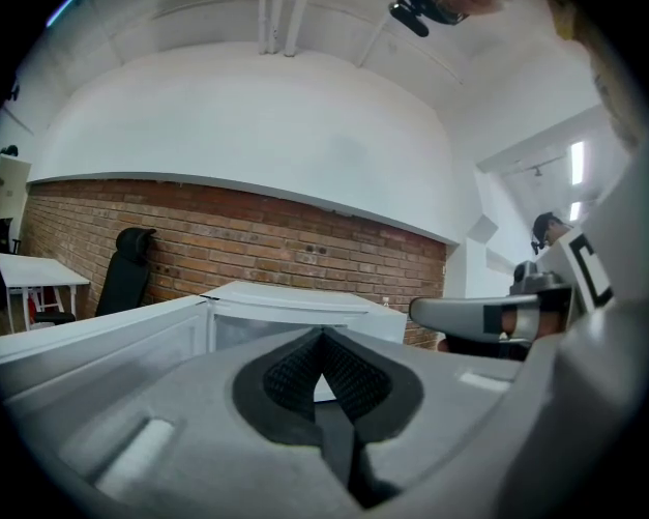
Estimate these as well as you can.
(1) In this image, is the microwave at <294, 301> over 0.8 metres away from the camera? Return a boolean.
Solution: False
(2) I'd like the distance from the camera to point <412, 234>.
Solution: 1.021 metres.
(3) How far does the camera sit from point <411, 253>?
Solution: 1.010 metres.
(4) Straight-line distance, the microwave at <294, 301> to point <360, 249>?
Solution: 0.641 metres.
